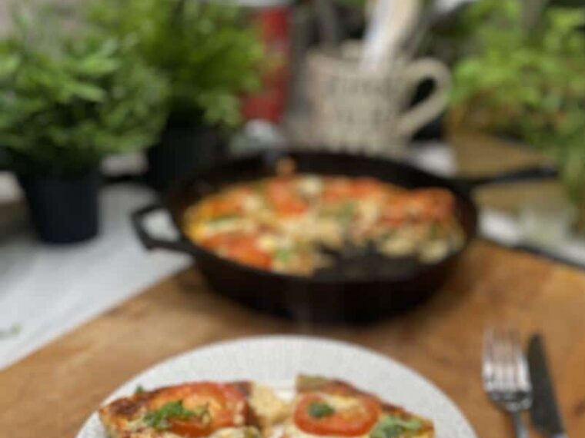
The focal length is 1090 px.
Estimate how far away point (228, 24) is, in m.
1.080
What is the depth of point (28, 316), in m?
0.889
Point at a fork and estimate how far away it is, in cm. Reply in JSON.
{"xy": [515, 403], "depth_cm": 77.4}
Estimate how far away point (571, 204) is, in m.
1.089
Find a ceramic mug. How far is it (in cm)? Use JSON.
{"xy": [370, 101], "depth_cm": 111.6}
